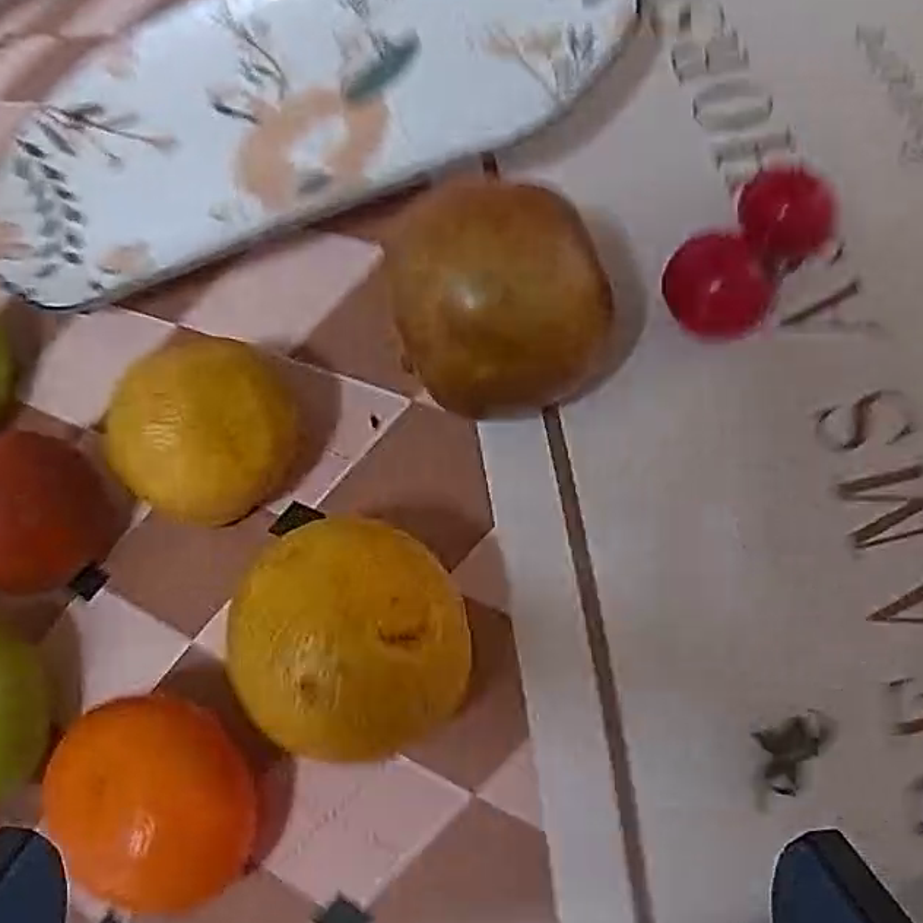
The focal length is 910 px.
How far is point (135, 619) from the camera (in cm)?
28.8
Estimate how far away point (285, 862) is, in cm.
25.0
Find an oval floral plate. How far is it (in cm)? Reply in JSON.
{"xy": [409, 44], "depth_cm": 30.2}
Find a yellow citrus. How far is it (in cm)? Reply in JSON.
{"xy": [345, 624], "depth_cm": 20.1}
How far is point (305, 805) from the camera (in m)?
0.253
